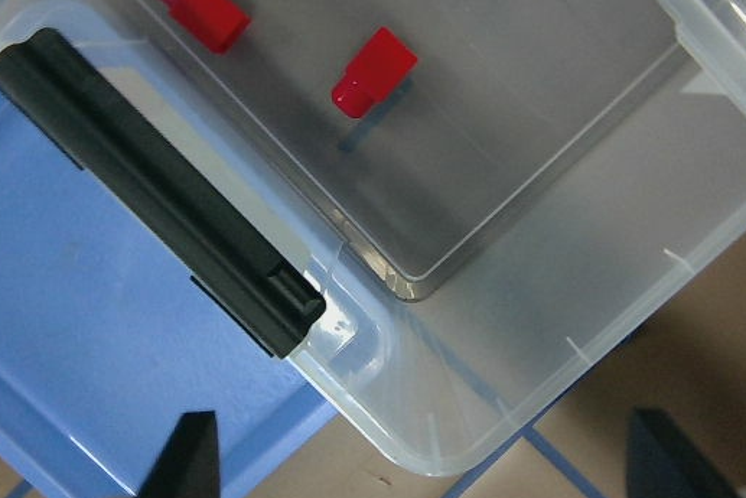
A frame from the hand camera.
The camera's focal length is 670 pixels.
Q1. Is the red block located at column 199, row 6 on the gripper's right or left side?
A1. Left.

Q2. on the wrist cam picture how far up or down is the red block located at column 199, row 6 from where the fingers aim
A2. Up: 13.5 cm.

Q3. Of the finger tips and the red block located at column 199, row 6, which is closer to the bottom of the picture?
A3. The finger tips.

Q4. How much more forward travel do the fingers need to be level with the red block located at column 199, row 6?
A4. Approx. 27.0 cm.

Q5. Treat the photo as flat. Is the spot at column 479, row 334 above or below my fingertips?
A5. Above.

